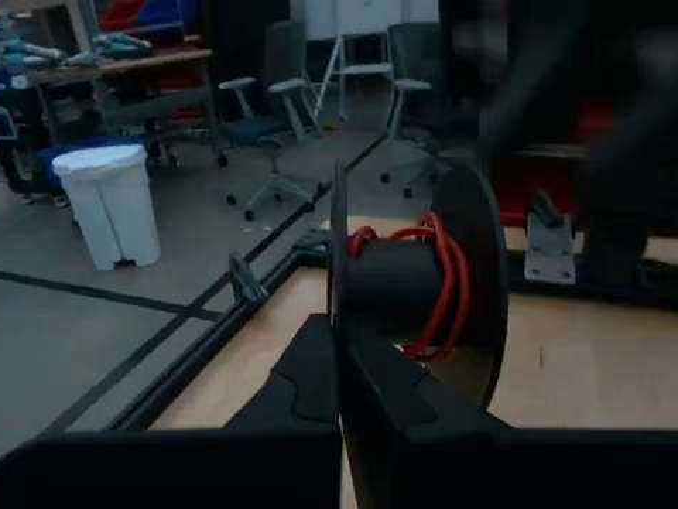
1. Which is the more faraway one, point (30, 177) or the small black spool @ (411, 289)?
point (30, 177)
2. closest to cam between point (524, 392) and point (461, 133)?
point (524, 392)
3. Depth check: is point (16, 365) in front of point (153, 91) from the camera's point of view?
yes
4. distance from point (16, 365) to point (349, 103) in centimetres? A rough figure will do.
about 404 centimeters
5. Checking: how far is point (349, 103) from my camera right now in centimetres? A rough figure will do.
about 490 centimeters
